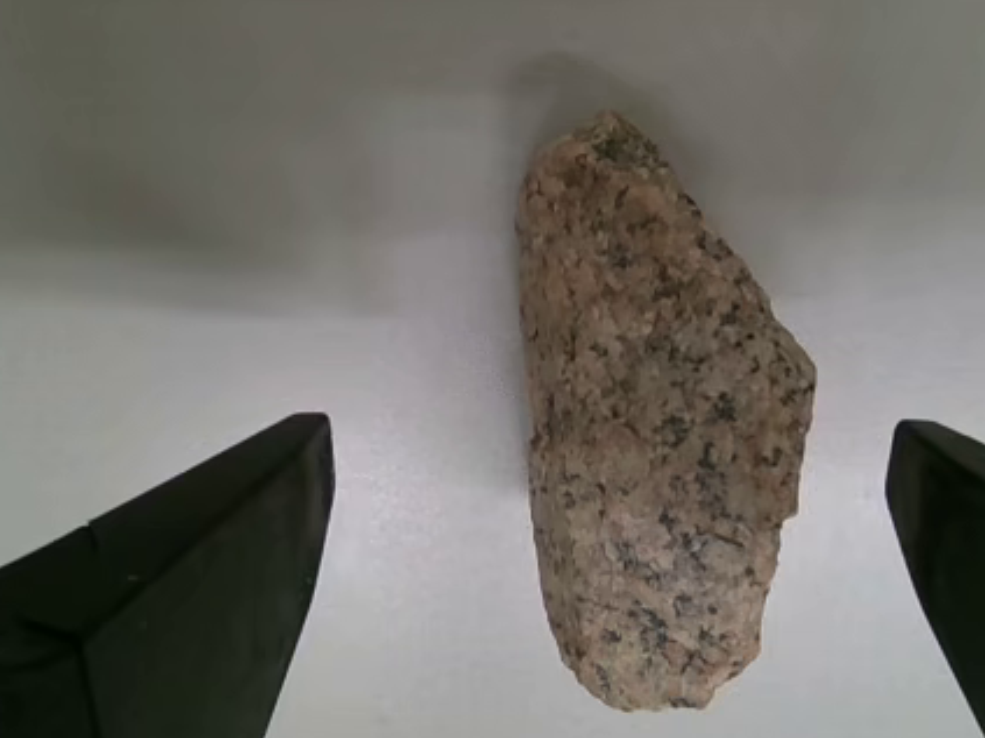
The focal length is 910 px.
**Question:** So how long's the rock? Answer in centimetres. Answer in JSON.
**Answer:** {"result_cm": 7.0}

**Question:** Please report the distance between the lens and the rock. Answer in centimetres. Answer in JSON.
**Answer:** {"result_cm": 10.8}

